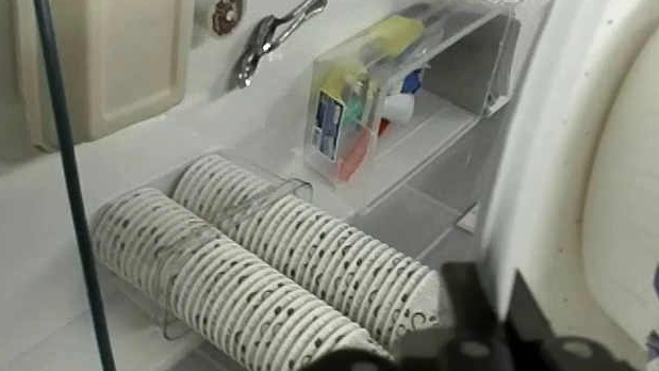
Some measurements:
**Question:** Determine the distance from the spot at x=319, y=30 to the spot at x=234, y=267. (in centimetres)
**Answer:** 35 cm

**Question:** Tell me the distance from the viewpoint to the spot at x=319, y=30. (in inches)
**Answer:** 37 in

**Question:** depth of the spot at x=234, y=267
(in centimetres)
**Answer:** 70 cm

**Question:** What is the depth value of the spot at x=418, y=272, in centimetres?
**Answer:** 75 cm

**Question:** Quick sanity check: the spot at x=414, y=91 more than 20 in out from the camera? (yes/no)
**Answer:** Yes

